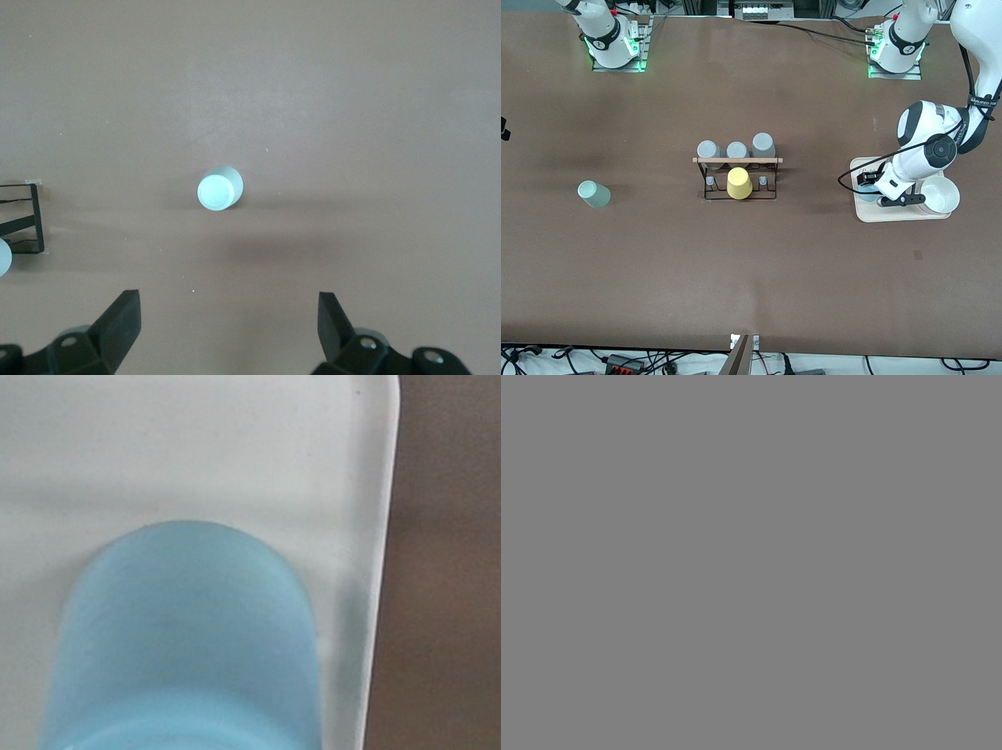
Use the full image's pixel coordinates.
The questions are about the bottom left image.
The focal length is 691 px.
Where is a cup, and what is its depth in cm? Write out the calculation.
Location: (185, 693)
Opposite edges: (41, 730), (320, 730)
Size in pixels = 320 - 41 = 279 px
Actual size ~ 5.5 cm
Distance = focal length * actual size / size in pixels = 691 * 5.5 / 279 = 13.6 cm
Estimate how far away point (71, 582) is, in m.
0.197
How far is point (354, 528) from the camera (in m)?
0.198
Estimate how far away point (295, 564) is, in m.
0.200
